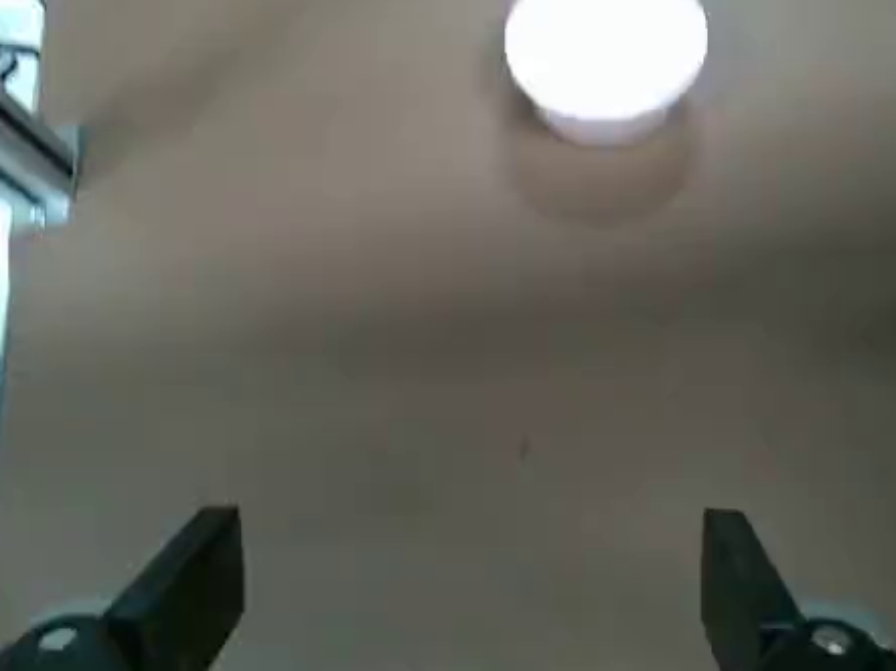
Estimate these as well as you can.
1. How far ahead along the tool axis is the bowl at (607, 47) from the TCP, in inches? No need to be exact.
around 13 inches
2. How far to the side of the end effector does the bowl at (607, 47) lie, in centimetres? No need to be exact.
right 5 centimetres
